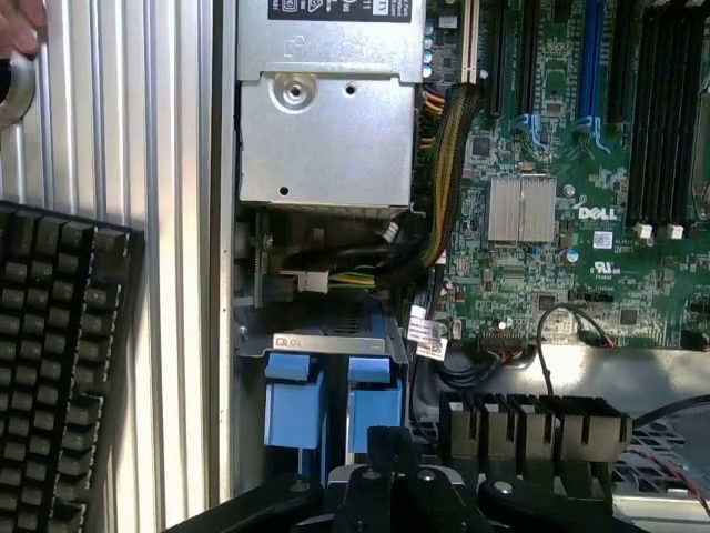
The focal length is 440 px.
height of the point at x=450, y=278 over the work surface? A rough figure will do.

It's 20 mm up.

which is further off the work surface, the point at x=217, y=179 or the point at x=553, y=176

The point at x=217, y=179 is higher.

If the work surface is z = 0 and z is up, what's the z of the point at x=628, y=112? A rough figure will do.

Its height is 15 mm.

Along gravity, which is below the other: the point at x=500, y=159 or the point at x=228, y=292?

The point at x=500, y=159 is lower.

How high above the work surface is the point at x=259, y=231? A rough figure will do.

Its height is 143 mm.

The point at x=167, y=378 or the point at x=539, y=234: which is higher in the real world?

The point at x=539, y=234 is higher.

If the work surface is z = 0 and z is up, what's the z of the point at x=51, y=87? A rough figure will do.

Its height is 0 mm.

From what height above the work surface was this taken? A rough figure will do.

It's 324 mm up.

